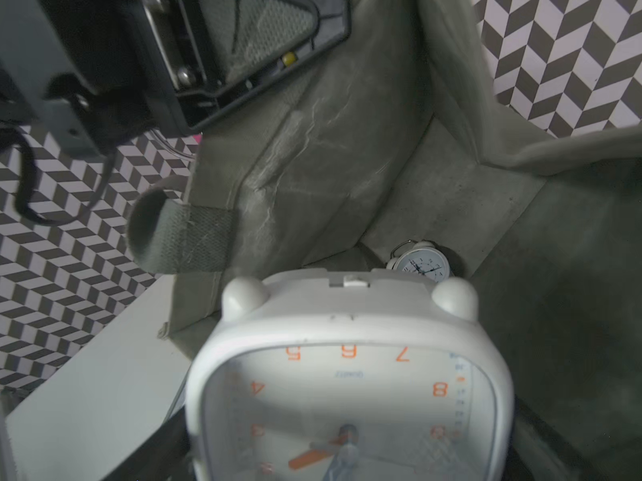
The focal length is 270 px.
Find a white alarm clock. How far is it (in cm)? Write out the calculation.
Position in the image: (309, 339)
Edge pixels: (189, 374), (509, 374)
Span in the image = 509 - 189 = 320 px
True span ≈ 7.6 cm
Distance = focal length * true span / span in the image = 270 * 7.6 / 320 = 6.4 cm
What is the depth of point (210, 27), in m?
0.10
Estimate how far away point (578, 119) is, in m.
0.29
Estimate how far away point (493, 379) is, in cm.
6.1
